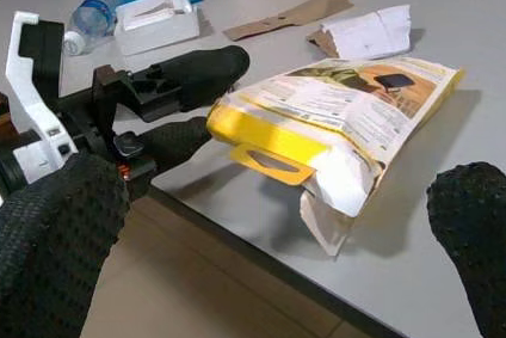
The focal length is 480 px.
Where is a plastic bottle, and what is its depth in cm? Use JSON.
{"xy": [91, 22], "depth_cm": 64.8}
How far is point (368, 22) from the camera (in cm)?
47.1
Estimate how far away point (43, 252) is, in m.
0.07
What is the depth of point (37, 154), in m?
0.23
